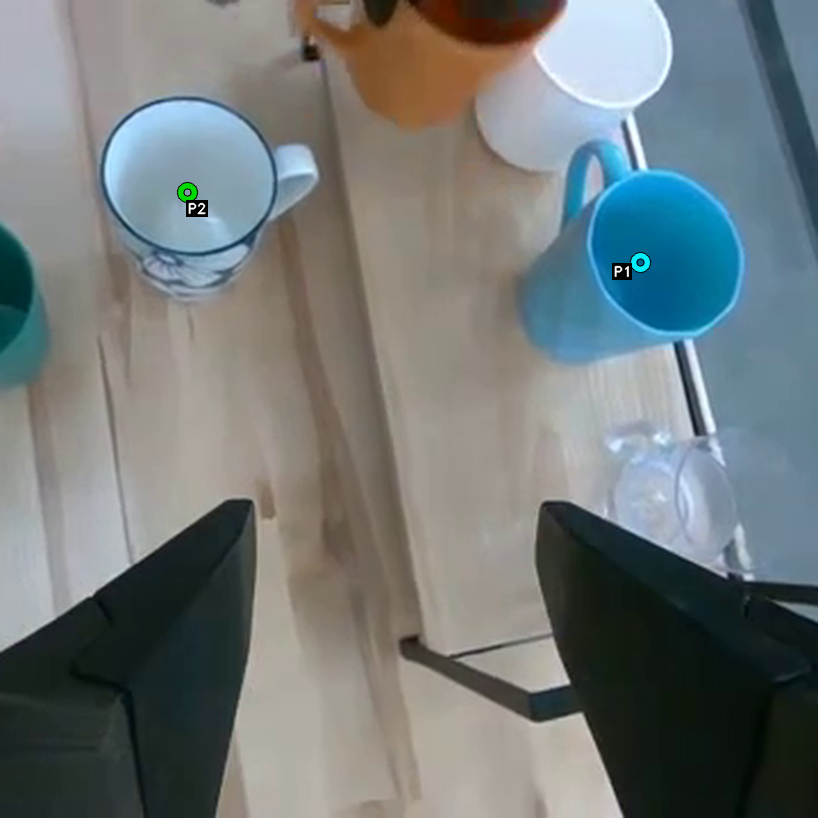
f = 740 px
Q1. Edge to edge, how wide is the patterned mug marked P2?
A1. 8.9 cm.

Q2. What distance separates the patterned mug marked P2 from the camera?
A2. 39.8 cm.

